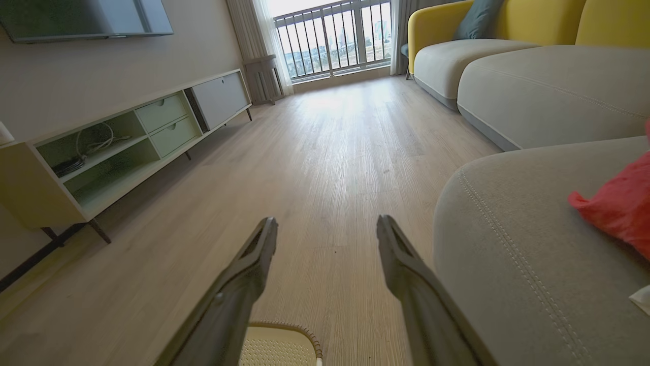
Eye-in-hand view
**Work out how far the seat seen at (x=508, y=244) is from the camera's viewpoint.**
About 29 cm.

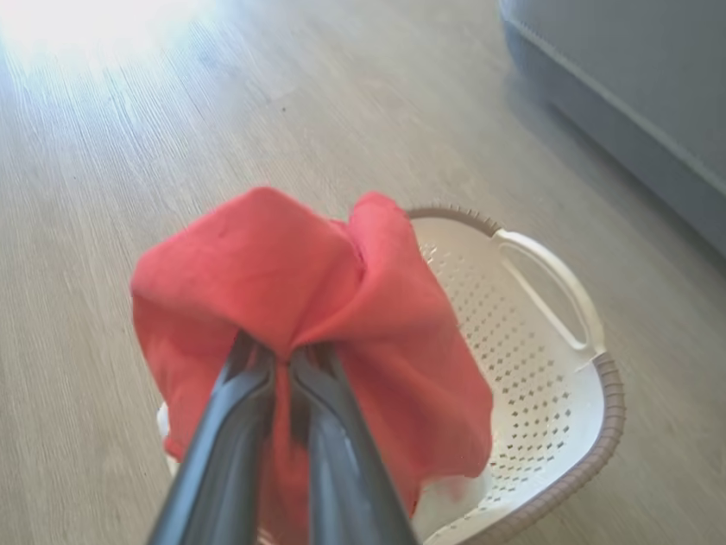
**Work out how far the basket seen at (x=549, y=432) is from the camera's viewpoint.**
About 35 cm.

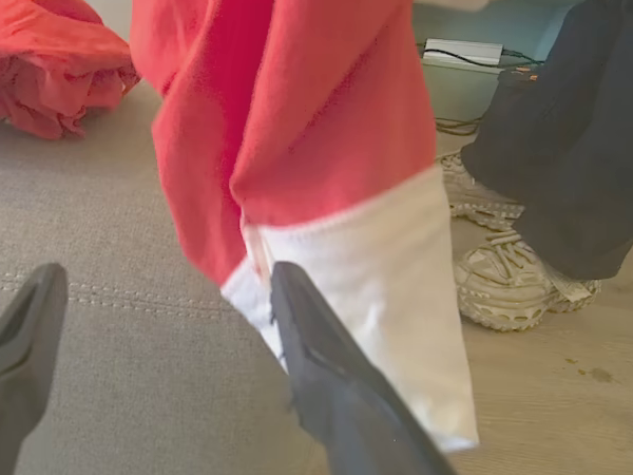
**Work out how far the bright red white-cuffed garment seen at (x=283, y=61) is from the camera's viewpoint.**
About 17 cm.

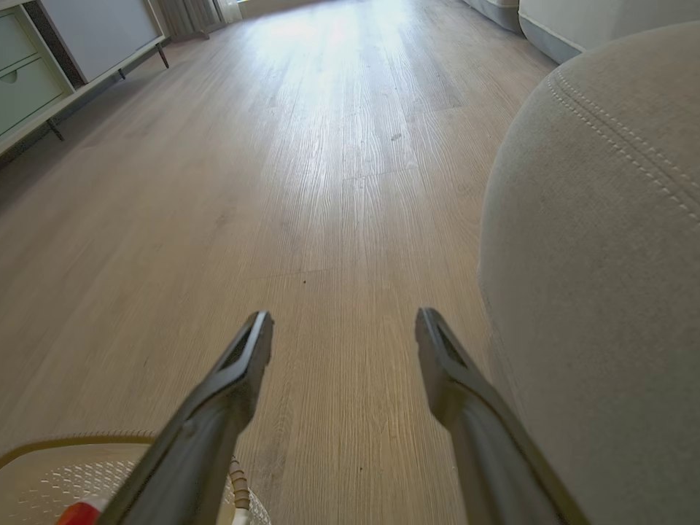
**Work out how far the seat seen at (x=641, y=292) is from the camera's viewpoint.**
About 16 cm.

